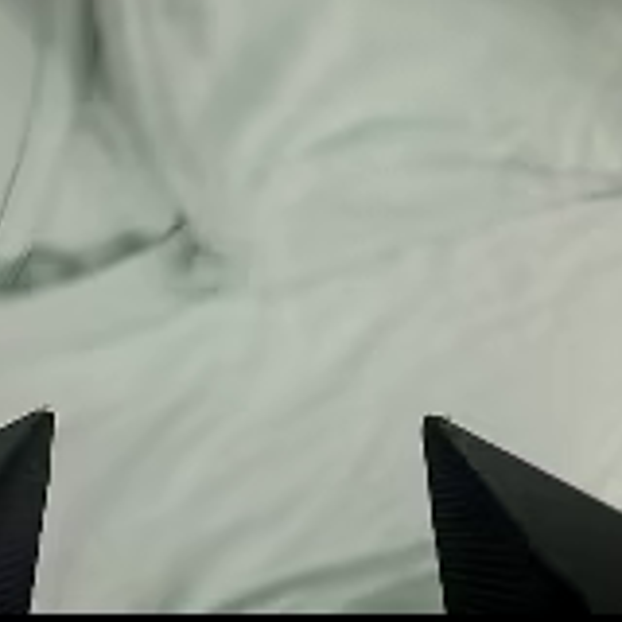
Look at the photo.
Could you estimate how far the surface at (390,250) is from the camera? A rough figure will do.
0.29 m.
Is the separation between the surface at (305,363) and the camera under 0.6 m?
Yes.
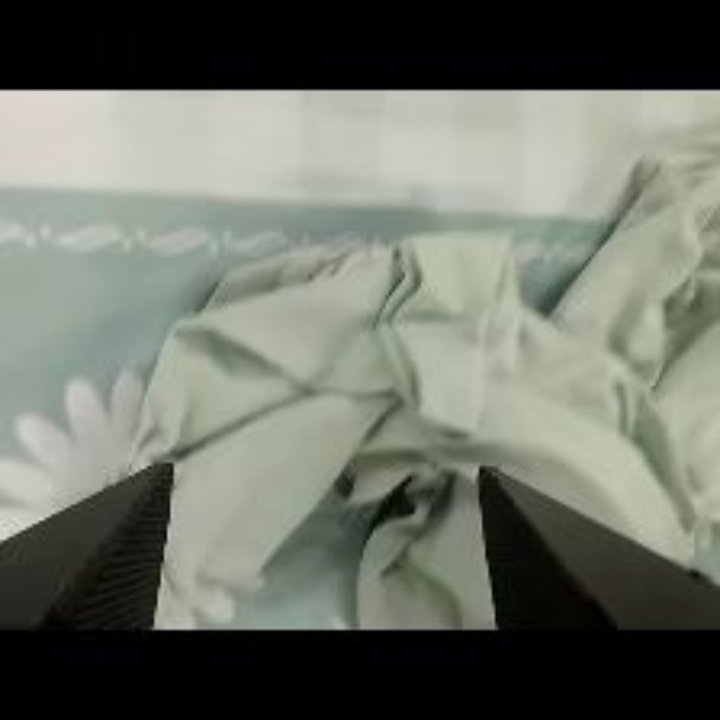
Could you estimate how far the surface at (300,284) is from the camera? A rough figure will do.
0.33 m.
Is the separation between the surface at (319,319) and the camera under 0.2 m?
No.
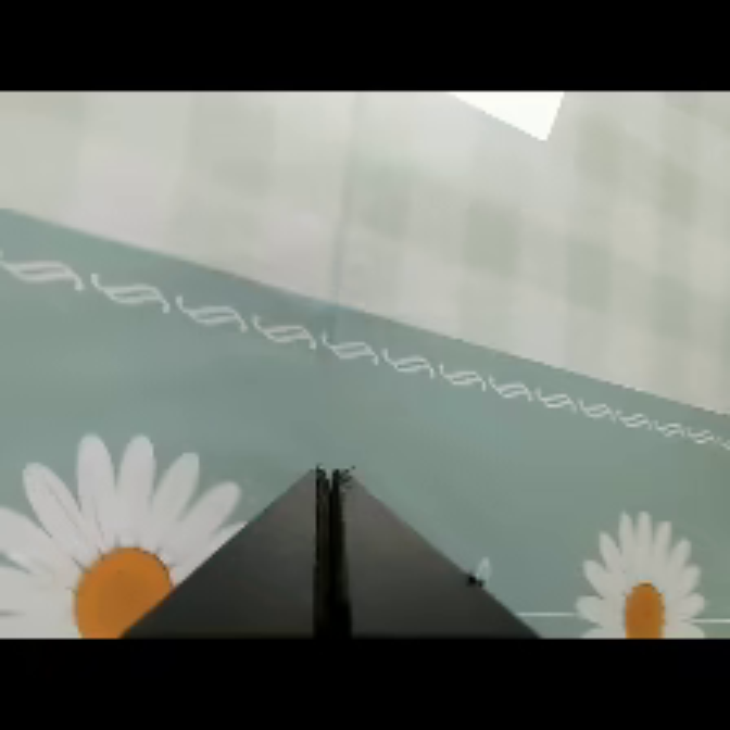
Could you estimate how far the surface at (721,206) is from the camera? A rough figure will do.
0.54 m.
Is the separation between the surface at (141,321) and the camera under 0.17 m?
No.
